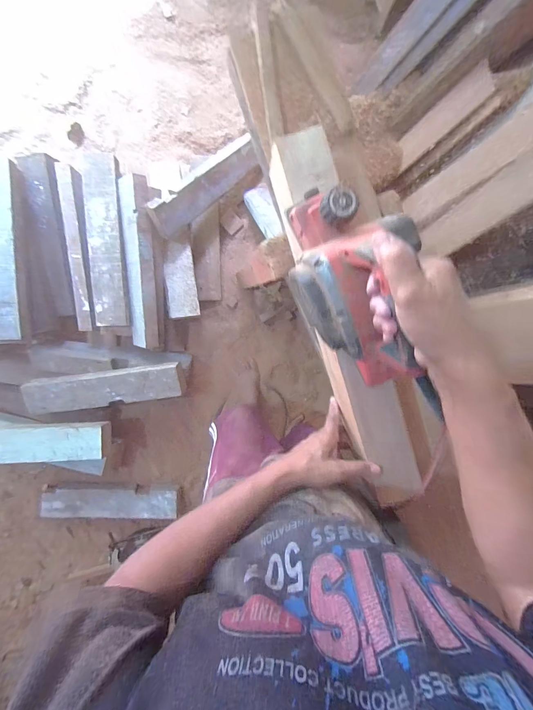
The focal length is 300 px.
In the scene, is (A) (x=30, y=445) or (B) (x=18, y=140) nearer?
(A) (x=30, y=445)

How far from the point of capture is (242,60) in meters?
0.482

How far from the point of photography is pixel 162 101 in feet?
3.685

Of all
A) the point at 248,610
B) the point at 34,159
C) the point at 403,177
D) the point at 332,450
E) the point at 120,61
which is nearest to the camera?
the point at 248,610

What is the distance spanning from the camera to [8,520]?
125.6 cm

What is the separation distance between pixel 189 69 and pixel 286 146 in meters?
1.075

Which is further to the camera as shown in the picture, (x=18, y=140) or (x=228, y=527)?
(x=18, y=140)

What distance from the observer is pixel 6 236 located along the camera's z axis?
2.950 ft

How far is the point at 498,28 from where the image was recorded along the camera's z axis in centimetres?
63.2

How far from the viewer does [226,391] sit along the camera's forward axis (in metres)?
1.271

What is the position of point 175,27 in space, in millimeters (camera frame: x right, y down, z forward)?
(-320, -1154, 1071)

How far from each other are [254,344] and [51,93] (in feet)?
3.821

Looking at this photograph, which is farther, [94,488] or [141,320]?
[94,488]

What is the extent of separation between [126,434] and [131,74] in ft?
4.367

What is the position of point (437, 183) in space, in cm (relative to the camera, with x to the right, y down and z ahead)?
(48.1, -48.4, 85.6)

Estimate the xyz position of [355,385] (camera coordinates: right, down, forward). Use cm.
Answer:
(13.0, 4.4, 44.2)

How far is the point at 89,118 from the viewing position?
3.642 ft

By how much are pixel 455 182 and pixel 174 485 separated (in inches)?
55.12

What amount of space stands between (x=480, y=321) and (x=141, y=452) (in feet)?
4.124

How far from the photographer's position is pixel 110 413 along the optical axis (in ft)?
3.700

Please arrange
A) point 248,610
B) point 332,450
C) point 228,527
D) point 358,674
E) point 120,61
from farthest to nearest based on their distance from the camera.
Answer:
point 120,61
point 332,450
point 228,527
point 248,610
point 358,674

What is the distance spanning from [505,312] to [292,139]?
77.6 cm

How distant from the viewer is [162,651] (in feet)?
0.759
